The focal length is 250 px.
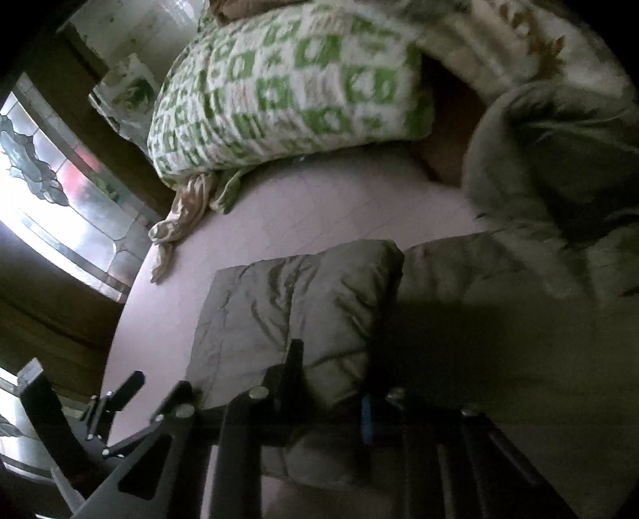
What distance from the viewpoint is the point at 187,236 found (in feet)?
1.27

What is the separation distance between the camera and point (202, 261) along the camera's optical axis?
0.34 metres

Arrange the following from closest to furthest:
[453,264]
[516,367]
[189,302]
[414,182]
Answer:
[516,367]
[453,264]
[414,182]
[189,302]

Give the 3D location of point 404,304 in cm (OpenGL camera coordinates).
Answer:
(6.6, -2.0, -19.0)

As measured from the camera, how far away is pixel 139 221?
0.67 meters

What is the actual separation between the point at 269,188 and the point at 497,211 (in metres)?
0.30

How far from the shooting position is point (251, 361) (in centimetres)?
14.1

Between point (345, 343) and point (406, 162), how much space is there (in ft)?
0.87

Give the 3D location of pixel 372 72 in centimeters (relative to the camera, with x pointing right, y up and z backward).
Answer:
(3.2, 13.4, -11.4)

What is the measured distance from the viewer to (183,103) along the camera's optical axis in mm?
166

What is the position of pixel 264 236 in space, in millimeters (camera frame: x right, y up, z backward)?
(-77, 55, -309)

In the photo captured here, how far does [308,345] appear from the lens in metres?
0.10

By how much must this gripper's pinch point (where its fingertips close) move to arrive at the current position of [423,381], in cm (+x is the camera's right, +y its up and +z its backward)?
(7.4, -3.9, -3.1)

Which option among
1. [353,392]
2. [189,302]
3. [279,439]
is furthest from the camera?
[189,302]

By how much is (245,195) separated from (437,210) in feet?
0.95

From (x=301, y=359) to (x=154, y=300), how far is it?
0.38 metres

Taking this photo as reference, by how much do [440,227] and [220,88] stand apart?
241 millimetres

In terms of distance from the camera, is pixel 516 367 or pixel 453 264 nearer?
pixel 516 367

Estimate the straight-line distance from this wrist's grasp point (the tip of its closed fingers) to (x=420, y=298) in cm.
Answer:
9.8

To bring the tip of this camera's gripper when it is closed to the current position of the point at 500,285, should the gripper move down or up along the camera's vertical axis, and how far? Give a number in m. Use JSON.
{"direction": "up", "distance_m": 0.032}

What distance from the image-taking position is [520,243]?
0.16 m

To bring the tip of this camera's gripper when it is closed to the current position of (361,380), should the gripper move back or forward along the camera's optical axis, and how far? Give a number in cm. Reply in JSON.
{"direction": "back", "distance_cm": 4.2}

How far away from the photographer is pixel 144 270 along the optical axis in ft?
1.37

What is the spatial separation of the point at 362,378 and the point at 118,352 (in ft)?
1.73

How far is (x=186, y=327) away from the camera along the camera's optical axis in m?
0.30

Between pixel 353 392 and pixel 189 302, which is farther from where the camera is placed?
pixel 189 302

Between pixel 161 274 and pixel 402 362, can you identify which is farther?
pixel 161 274
